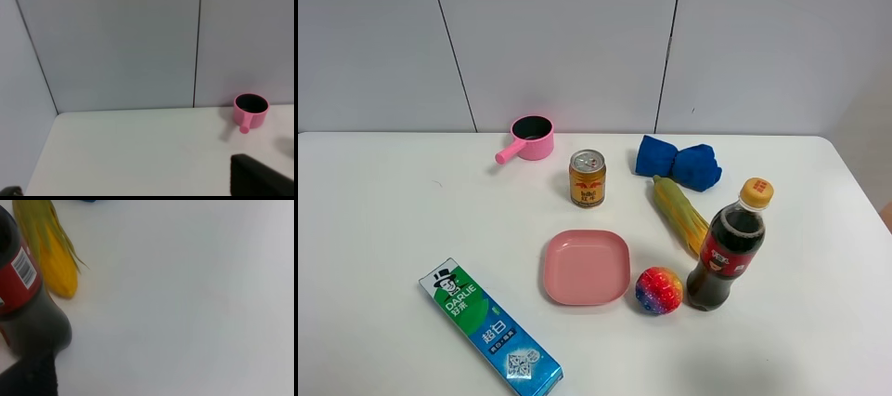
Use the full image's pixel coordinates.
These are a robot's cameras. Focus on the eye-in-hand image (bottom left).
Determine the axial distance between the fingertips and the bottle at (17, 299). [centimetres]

14.8

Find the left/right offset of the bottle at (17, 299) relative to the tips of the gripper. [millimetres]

138 to the left

